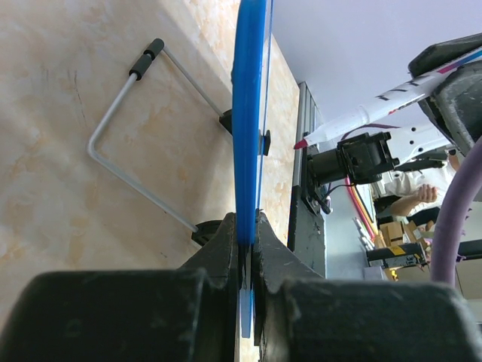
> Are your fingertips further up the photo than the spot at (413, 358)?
Yes.
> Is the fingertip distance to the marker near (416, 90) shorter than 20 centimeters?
Yes.
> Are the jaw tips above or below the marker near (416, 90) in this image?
Below.
